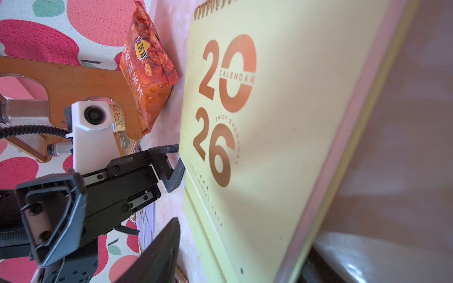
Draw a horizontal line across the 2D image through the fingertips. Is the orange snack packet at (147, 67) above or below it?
above

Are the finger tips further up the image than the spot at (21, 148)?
no

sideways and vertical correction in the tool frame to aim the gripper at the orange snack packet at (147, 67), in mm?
left 101 and up 73

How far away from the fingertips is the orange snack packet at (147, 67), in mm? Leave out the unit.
192

